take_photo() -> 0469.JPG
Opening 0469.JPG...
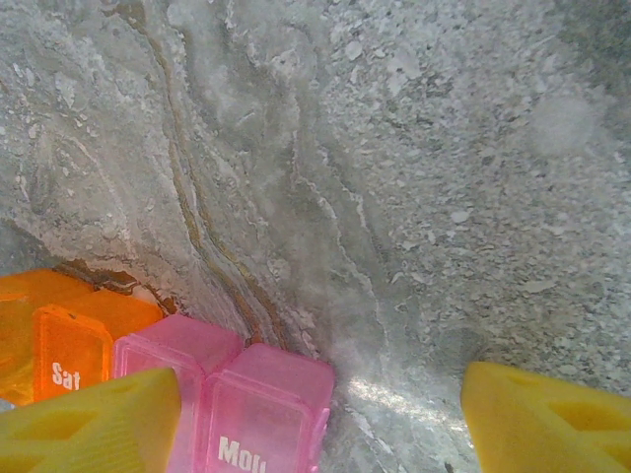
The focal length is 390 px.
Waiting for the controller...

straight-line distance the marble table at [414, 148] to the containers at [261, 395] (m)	0.067
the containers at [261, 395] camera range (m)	0.089
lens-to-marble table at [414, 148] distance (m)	0.089
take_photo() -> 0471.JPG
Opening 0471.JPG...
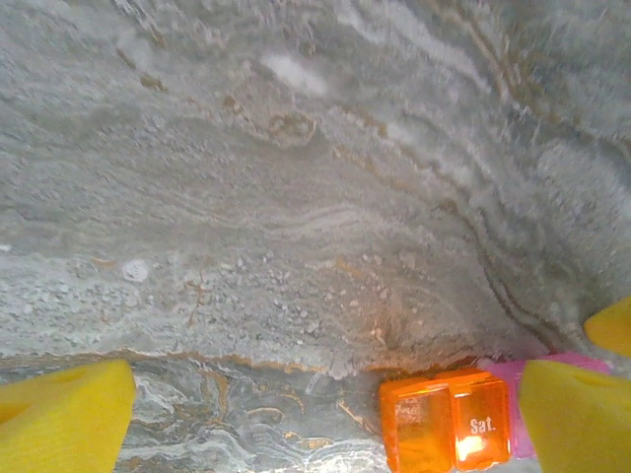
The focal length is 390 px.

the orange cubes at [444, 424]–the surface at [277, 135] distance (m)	0.151
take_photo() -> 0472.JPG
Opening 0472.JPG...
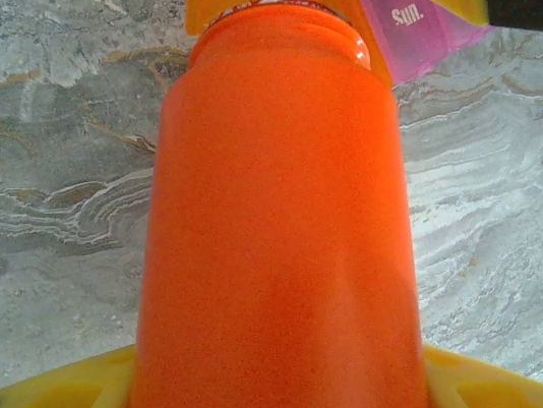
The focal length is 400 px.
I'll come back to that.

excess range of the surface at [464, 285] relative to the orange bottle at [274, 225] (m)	0.124
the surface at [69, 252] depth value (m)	0.120
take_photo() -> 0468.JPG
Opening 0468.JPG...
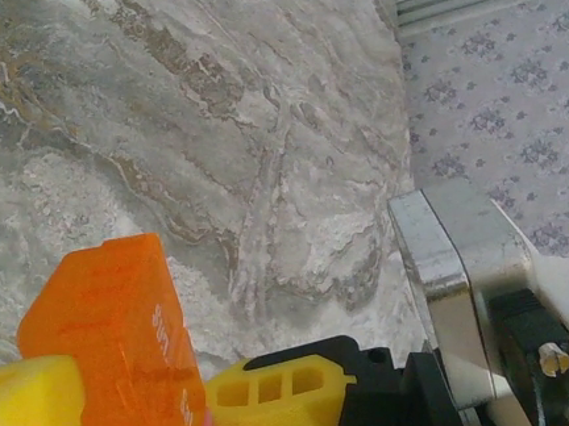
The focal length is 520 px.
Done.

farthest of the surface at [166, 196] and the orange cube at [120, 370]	surface at [166, 196]
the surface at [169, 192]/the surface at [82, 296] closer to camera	surface at [82, 296]
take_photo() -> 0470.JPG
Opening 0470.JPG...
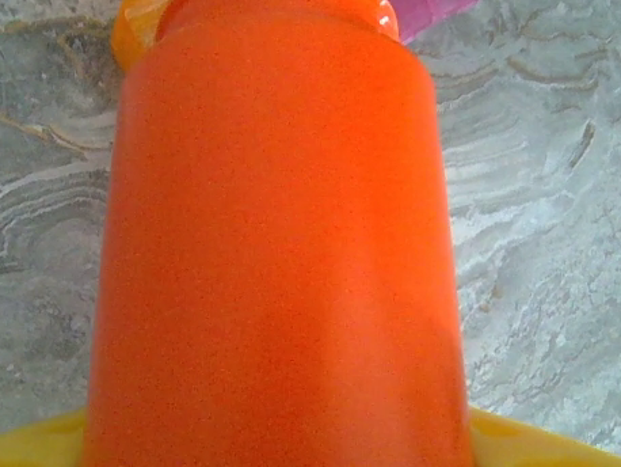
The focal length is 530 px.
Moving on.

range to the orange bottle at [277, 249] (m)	0.058
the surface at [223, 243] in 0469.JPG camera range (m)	0.111
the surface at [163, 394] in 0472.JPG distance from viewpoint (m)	0.055
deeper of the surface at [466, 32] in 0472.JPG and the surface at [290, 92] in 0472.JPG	surface at [466, 32] in 0472.JPG
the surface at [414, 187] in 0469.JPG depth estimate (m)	0.090
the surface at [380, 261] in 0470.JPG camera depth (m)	0.062
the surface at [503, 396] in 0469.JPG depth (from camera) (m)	0.076
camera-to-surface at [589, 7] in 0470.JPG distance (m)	0.232
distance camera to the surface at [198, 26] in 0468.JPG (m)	0.381
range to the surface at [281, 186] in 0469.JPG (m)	0.102
